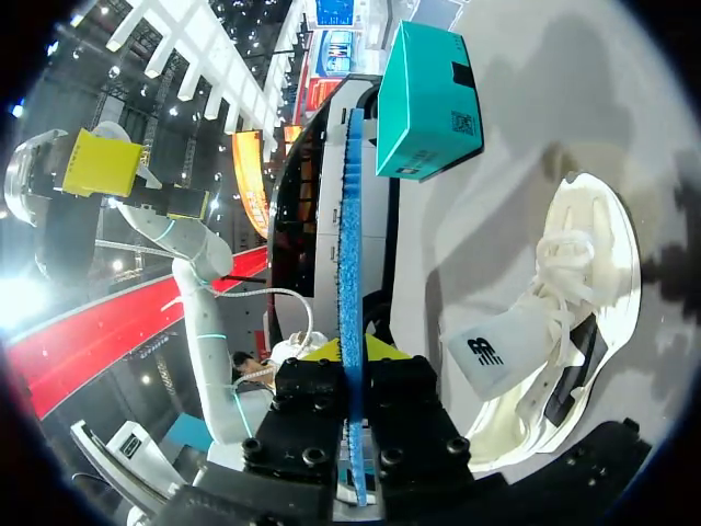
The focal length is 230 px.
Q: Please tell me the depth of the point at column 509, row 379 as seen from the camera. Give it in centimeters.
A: 9.6cm
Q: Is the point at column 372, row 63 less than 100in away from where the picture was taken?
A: no
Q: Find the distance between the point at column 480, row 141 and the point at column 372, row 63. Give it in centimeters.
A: 630.9cm
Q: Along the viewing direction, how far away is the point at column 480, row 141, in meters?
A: 0.326m
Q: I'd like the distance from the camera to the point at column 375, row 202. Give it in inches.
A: 101.7in
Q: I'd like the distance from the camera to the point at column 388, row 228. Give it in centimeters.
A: 263.0cm
